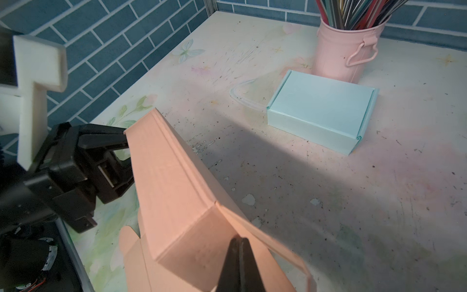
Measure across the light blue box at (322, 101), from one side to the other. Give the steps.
True size ≈ 11.2 cm
Edge pixels: (308, 140), (331, 79)
Size in the image = sqrt((331 - 308)^2 + (140 - 79)^2) = 65 px
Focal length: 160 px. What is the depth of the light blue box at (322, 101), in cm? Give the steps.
Distance = focal length * true size / size in the image = 160 * 11.2 / 65 = 27.6 cm
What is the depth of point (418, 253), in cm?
20.3
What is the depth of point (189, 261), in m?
0.087
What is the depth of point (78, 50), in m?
0.431
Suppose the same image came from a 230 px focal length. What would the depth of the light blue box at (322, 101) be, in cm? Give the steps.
Distance = focal length * true size / size in the image = 230 * 11.2 / 65 = 39.6 cm
